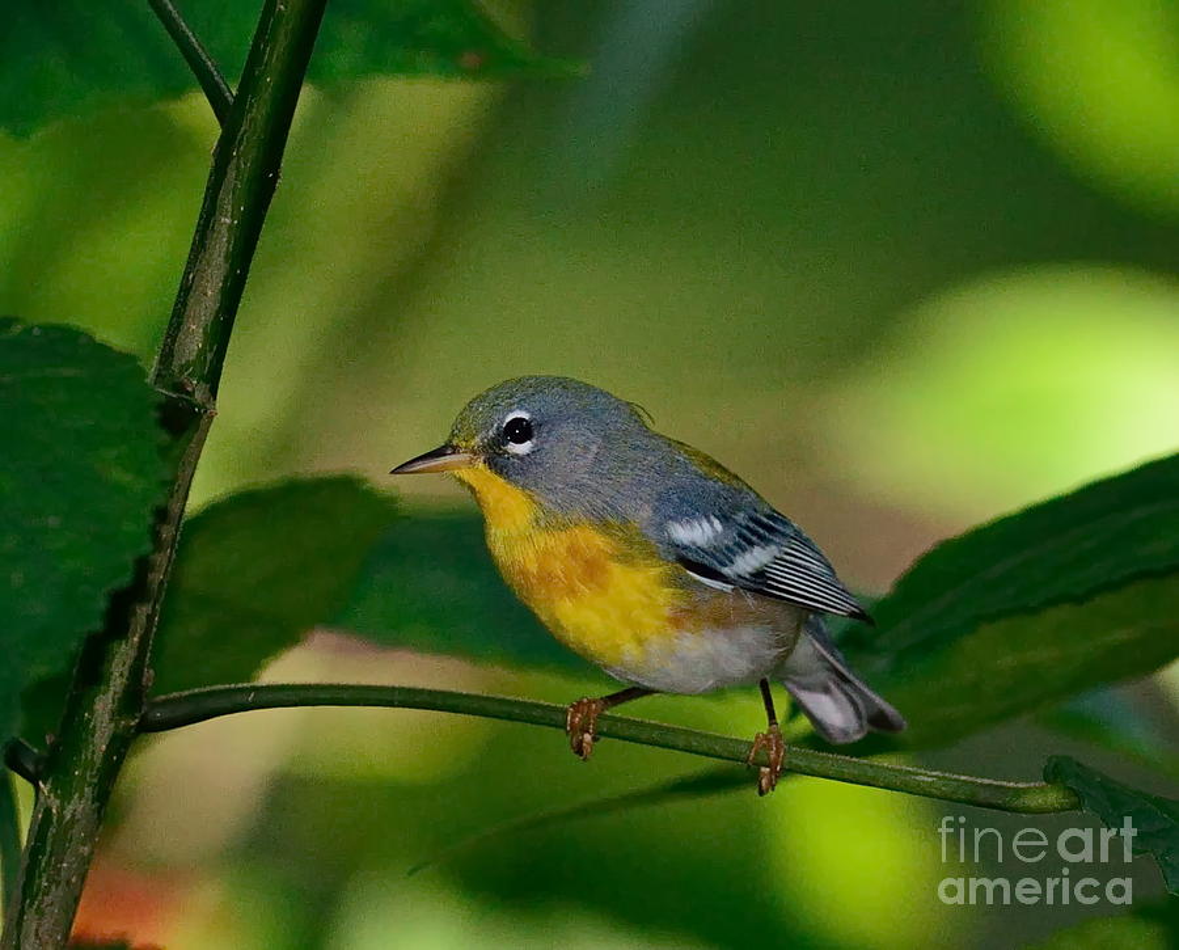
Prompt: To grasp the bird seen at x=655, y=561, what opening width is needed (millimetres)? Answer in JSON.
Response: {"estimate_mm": 50}

